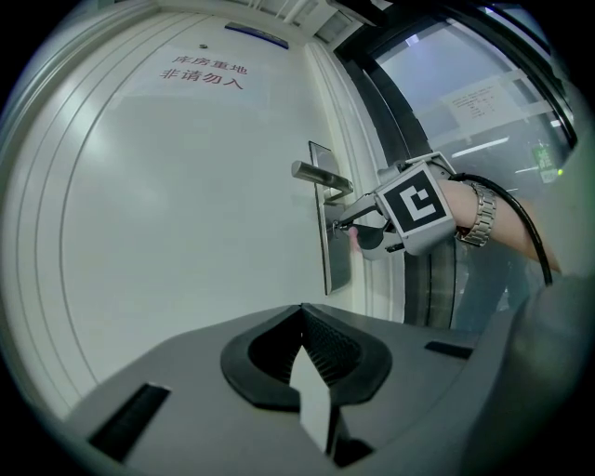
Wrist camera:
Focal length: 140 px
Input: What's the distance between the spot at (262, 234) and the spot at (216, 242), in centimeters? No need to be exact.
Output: around 7 centimeters
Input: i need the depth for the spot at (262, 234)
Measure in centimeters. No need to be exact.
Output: around 21 centimeters
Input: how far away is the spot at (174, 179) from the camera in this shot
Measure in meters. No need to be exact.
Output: around 0.15 meters
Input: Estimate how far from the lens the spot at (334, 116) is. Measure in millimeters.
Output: around 326 millimeters
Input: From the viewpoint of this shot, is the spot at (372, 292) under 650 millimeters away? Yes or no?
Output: yes
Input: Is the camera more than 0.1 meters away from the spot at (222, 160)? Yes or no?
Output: yes
